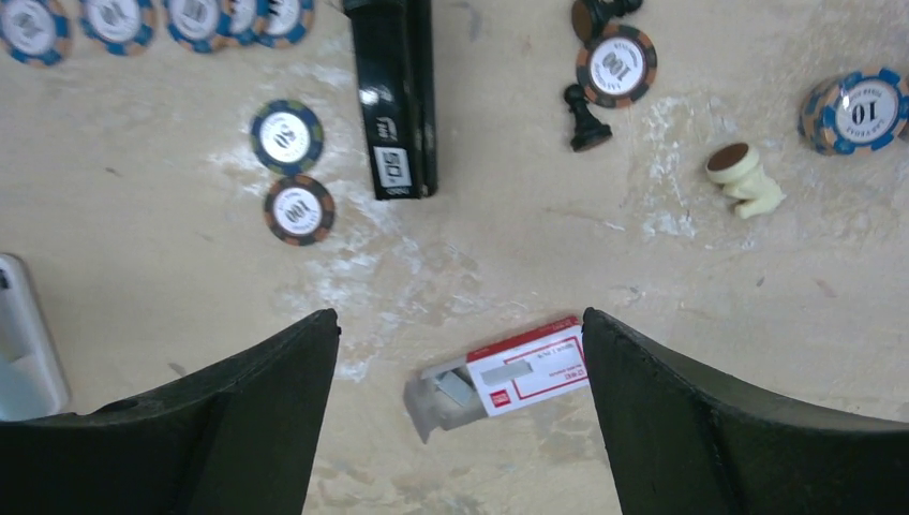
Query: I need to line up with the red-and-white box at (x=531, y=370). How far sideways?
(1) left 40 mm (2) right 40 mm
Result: 2
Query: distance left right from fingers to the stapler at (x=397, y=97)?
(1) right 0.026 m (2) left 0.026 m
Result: 2
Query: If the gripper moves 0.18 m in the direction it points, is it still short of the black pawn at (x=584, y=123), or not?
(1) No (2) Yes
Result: 1
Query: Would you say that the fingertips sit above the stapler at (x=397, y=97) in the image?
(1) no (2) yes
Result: 1
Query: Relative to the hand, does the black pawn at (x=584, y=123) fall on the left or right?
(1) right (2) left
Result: 1
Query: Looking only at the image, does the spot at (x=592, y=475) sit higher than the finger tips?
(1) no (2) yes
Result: 1
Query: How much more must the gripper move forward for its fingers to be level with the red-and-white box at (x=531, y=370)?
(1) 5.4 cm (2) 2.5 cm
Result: 1
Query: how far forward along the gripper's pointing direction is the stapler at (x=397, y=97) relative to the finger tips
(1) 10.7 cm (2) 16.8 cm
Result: 1
